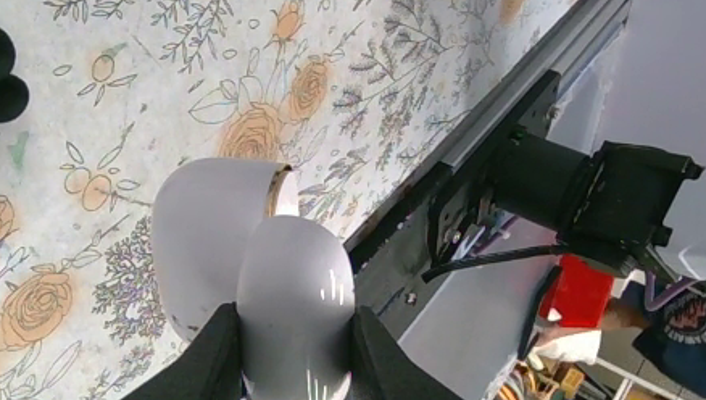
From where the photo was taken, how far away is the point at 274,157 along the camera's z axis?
0.31 meters

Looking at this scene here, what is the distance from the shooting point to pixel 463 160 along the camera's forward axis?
0.50m

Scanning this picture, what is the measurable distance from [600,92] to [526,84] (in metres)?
0.27

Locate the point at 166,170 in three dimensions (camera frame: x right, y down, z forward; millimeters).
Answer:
(-68, -11, 250)

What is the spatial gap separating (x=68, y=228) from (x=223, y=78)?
0.08 meters

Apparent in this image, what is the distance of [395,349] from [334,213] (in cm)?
26.2

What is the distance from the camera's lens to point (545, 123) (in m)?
0.61

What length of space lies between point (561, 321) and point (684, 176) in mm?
625

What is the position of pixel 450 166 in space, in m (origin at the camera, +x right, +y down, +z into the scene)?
(0.066, -0.022, 0.484)

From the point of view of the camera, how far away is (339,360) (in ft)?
0.44

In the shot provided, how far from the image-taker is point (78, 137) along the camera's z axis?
8.28 inches

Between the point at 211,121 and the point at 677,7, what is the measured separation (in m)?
0.63

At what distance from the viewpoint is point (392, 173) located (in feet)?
1.37

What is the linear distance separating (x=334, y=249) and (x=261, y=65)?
16.0 centimetres

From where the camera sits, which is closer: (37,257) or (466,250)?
(37,257)

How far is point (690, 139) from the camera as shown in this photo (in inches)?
31.94

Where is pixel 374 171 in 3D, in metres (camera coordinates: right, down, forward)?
(0.012, -0.016, 0.396)

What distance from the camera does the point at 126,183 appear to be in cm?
23.5

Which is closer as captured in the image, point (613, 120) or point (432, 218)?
point (432, 218)

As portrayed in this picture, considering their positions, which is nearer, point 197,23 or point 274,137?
point 197,23

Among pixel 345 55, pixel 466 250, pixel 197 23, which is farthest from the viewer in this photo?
pixel 466 250

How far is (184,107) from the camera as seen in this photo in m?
0.24

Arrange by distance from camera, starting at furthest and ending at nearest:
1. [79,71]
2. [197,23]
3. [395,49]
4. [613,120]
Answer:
[613,120] → [395,49] → [197,23] → [79,71]
